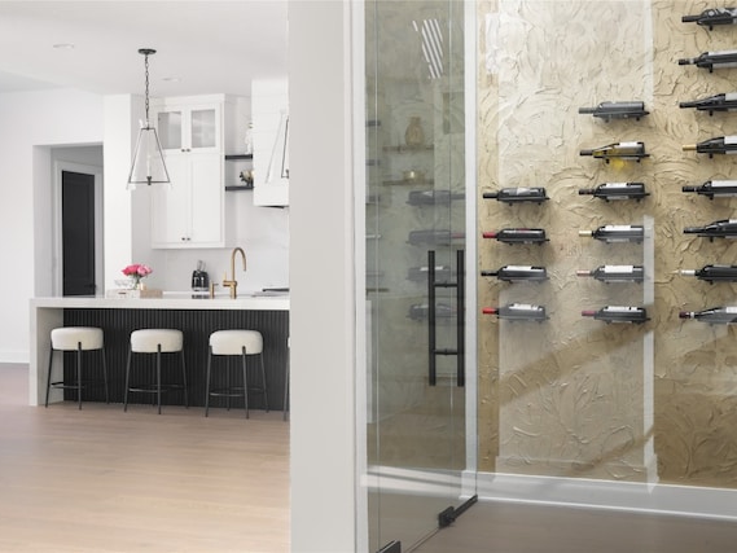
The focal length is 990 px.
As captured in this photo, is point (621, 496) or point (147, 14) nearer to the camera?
point (621, 496)

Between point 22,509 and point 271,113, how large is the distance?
579 cm

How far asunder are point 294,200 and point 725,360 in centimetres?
164

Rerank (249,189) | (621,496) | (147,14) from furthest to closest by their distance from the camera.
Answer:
(249,189)
(147,14)
(621,496)

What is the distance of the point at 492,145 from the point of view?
3710 mm

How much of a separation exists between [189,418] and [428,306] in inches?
158

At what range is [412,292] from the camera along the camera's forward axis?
12.8ft

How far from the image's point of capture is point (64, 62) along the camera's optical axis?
8.83 meters

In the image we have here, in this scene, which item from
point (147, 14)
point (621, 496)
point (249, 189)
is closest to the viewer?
point (621, 496)

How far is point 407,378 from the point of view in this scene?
387 centimetres

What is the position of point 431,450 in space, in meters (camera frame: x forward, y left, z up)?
(3.98, -0.26, -0.70)

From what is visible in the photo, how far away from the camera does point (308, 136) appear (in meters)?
3.68

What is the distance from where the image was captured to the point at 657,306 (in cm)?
340

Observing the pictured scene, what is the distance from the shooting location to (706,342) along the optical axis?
3337 mm

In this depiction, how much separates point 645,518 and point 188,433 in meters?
4.16

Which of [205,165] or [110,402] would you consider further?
[205,165]

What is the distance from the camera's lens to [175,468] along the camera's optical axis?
571 centimetres

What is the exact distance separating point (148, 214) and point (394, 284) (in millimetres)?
7375

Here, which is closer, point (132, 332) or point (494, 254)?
point (494, 254)

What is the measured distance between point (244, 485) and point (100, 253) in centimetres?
771

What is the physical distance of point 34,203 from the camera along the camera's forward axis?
11.2 metres

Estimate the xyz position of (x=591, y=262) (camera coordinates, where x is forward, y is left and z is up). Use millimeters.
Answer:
(3497, -791, 51)

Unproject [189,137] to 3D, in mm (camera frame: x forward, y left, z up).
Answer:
(10493, 1890, 1466)
